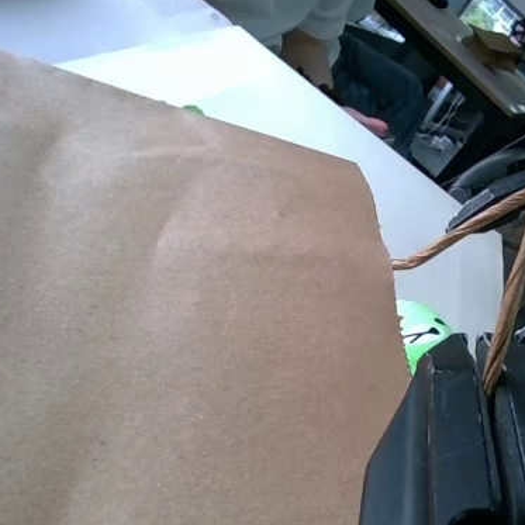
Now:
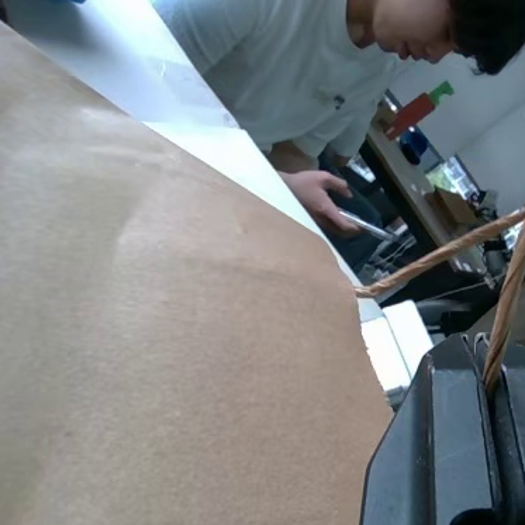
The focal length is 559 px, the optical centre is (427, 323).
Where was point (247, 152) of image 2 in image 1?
[250, 51]
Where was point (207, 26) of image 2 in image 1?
out of view
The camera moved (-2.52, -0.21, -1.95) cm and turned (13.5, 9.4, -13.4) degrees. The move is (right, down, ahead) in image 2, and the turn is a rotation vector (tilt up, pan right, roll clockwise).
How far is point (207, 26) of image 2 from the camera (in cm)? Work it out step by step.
Match in image 1: out of view, so can't triangulate
Estimated depth ≈ 75.6 cm
